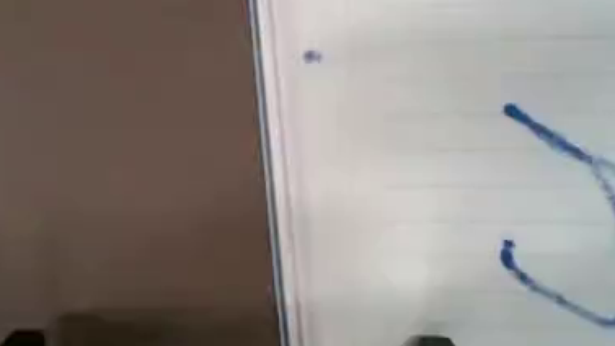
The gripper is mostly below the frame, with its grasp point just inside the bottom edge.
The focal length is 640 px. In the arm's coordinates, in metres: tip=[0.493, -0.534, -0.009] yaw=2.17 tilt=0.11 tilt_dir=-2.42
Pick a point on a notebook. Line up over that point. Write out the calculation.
Notebook: pixel (527, 64)
Spot straight below the gripper: (235, 343)
Error right in the picture ≈ 0.065 m
Error up in the picture ≈ 0.067 m
Picture right, in the arm's axes = (cos(yaw), sin(yaw)) = (cos(2.17), sin(2.17)) = (-0.564, 0.826)
Picture up, in the arm's axes = (-sin(yaw), cos(yaw)) = (-0.826, -0.564)
Move = error right × picture right + error up × picture up = 0.065 × (-0.564, 0.826) + 0.067 × (-0.826, -0.564) = (-0.092, 0.016) m
Target = tip + move = (0.493, -0.534) + (-0.092, 0.016) = (0.401, -0.518) m
Distance to move = √((-0.092)² + 0.016²) = 0.093 m
Already lined up (within 0.02 m)? 0.093 ≥ 0.02, so no
